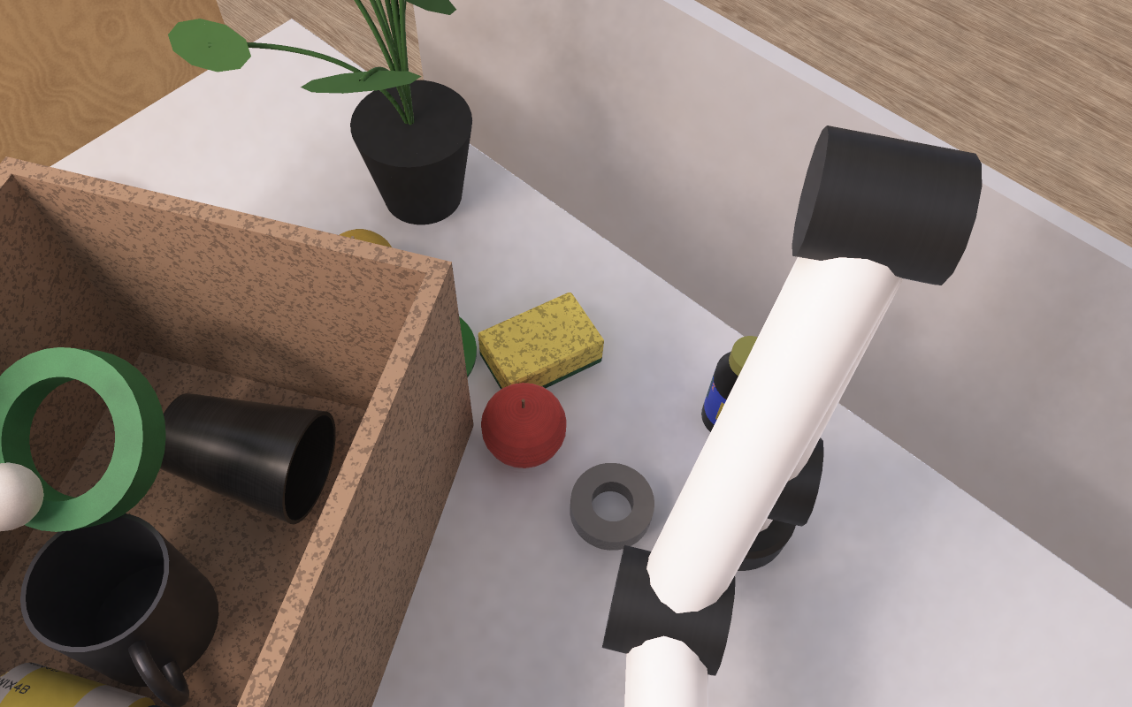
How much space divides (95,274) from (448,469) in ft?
0.97

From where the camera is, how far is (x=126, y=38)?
105.2 centimetres

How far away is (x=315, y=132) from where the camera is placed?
0.89 m

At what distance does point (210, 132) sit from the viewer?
2.915ft

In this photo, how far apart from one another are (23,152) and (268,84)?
34.2 centimetres

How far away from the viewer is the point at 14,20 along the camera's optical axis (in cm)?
94.1

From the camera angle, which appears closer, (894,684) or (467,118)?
(894,684)

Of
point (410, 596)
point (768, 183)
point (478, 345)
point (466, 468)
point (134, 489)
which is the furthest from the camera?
point (768, 183)

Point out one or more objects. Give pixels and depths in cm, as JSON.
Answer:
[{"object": "mug", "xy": [111, 595], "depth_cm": 64.4}]

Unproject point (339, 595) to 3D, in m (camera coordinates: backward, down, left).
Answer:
(-0.480, 0.129, 0.121)

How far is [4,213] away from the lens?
0.57 m

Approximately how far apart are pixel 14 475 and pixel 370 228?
1.275 ft

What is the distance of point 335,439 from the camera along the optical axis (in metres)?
0.72

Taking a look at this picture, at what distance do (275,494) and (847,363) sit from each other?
396mm

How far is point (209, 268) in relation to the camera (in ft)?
1.98

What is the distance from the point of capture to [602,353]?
0.75m

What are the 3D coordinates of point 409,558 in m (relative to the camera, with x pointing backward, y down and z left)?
(-0.618, 0.141, 0.108)

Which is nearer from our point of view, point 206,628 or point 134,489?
point 134,489
